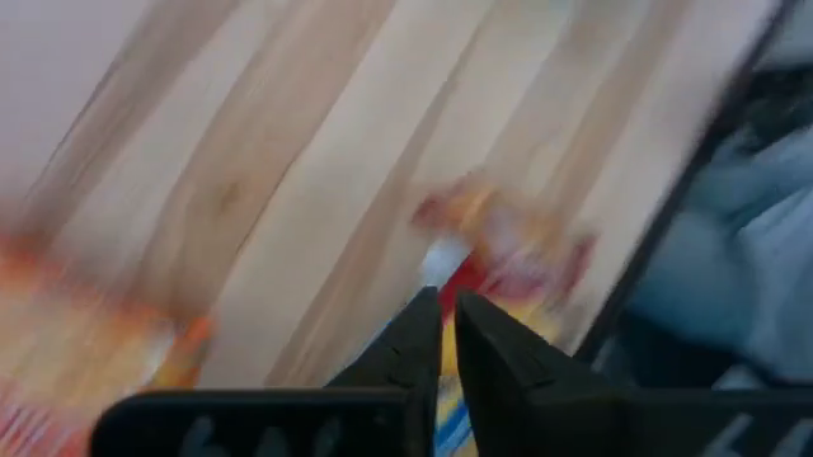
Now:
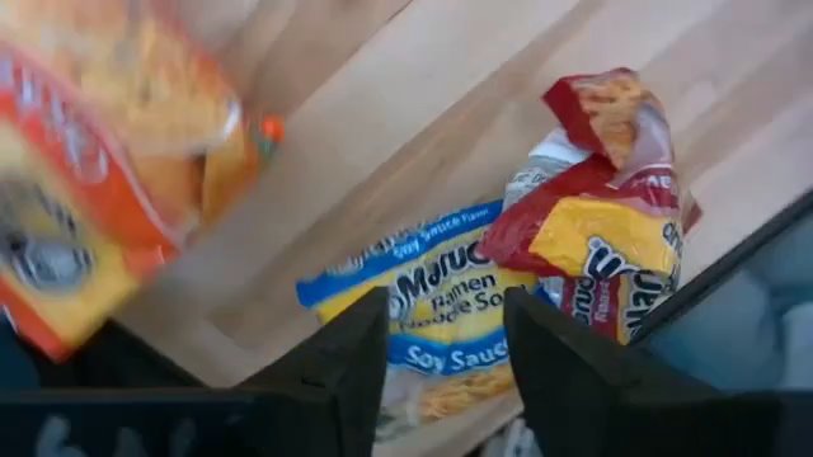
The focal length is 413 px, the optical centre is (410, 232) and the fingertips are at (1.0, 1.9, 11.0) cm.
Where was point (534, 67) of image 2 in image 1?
[407, 177]
